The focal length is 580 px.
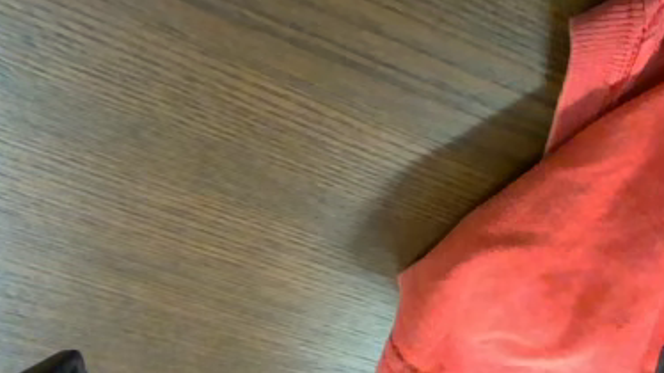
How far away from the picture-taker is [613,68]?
15.9 centimetres

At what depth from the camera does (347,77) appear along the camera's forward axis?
0.550 ft

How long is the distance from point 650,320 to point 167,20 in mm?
175

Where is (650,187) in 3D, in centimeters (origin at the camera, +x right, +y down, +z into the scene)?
(9.5, 0.0, 16.5)

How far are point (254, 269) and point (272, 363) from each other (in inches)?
1.80

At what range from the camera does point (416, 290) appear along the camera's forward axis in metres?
0.186

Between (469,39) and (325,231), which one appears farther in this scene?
(325,231)

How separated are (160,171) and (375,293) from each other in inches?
3.36

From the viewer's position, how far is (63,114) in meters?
0.173

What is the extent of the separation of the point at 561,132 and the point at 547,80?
16 mm

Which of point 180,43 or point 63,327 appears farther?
point 63,327

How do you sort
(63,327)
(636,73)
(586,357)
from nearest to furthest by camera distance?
(636,73) → (586,357) → (63,327)

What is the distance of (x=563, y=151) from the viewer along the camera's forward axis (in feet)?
0.558

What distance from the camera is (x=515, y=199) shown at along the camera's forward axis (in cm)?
17.4

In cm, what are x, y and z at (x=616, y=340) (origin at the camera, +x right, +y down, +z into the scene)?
(9.4, 5.1, 18.4)

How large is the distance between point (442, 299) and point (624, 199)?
6.3 cm

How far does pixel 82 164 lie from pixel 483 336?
0.452 ft

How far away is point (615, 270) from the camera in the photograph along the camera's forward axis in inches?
6.89

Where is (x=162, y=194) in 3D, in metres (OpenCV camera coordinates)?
(-0.053, 0.002, 0.187)

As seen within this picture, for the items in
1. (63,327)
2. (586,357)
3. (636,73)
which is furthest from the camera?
(63,327)

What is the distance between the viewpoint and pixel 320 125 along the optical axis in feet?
0.575

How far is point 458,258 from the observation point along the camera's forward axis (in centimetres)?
17.9

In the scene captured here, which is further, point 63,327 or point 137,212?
point 63,327
